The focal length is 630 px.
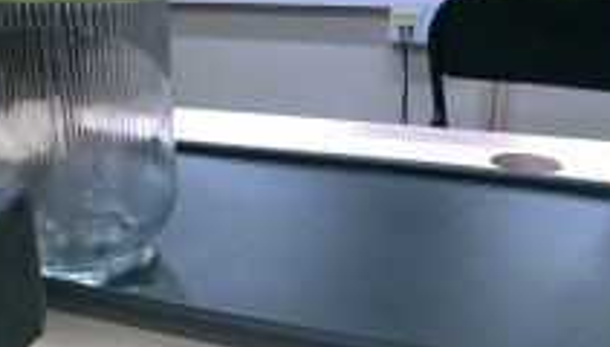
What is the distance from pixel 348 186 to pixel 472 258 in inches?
4.12

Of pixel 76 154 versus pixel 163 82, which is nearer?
pixel 76 154

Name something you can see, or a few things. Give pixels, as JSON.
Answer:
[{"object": "ribbed glass jar", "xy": [67, 128]}]

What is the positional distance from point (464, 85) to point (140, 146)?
4.629ft

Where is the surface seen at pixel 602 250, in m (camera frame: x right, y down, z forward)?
(0.139, 0.036, 0.298)

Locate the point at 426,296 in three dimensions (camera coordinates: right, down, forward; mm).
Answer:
(49, 49, 255)

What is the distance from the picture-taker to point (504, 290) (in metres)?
0.261

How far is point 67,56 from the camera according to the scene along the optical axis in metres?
0.221

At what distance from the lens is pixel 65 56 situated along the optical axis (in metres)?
0.221

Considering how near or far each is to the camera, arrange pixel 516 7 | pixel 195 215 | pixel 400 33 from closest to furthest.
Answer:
pixel 195 215
pixel 516 7
pixel 400 33

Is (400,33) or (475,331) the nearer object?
(475,331)

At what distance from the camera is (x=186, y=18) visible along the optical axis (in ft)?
5.576

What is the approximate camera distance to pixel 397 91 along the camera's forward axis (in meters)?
1.600

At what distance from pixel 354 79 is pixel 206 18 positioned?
43.2 cm

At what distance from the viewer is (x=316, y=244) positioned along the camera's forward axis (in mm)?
299

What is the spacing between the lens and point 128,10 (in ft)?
0.760

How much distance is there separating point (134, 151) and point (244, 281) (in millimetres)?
71

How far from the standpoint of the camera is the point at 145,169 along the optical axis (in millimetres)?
253
